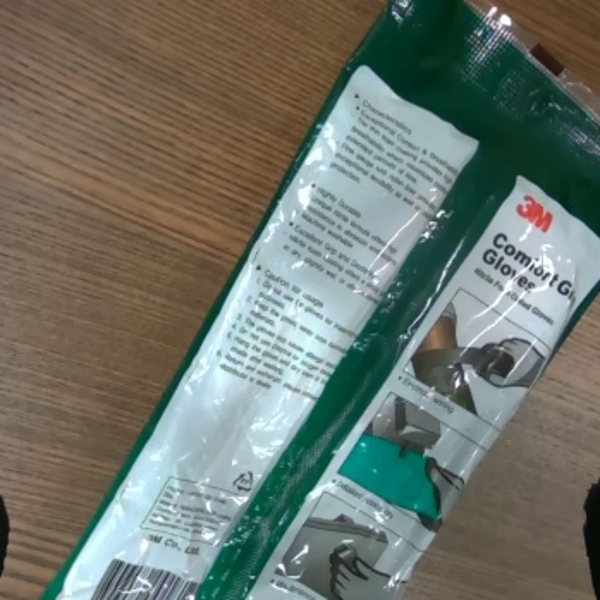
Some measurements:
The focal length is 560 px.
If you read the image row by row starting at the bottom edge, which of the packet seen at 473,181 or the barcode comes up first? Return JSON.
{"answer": "the barcode"}

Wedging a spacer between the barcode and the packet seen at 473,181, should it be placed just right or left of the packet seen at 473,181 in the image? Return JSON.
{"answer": "left"}

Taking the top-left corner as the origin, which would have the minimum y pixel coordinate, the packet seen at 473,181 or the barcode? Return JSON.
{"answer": "the packet"}

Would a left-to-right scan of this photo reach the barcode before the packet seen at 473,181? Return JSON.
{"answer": "yes"}

